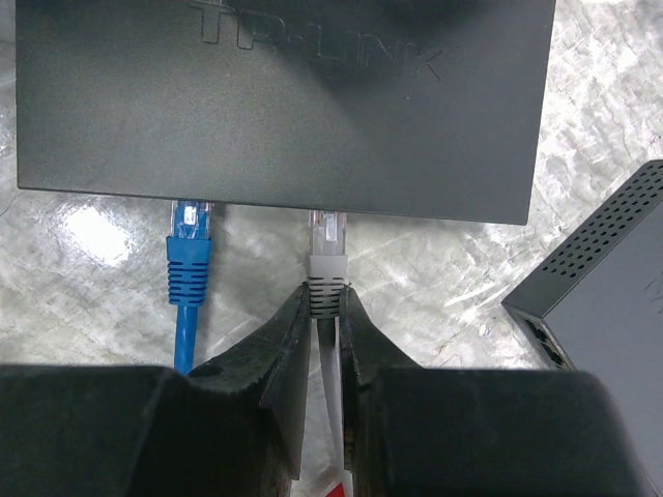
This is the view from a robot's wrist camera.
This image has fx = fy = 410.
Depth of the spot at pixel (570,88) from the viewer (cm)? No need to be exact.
about 17 centimeters

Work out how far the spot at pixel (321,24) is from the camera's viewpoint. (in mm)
about 116 millimeters

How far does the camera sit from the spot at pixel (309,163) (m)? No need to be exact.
about 0.12 meters

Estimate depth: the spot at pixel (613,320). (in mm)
about 164 millimeters

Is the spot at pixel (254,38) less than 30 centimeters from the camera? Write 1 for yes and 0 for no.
1

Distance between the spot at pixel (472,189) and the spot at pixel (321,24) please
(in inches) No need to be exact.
about 3 inches

